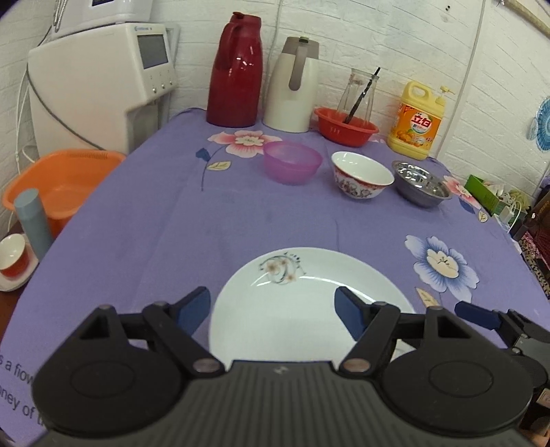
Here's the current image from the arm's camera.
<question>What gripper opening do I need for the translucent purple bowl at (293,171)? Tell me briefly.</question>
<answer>The translucent purple bowl at (293,171): about 0.095 meters.</answer>
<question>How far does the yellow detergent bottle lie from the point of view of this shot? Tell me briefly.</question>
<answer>About 0.668 meters.</answer>
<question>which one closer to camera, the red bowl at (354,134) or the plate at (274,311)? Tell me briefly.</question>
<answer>The plate is closest.</answer>
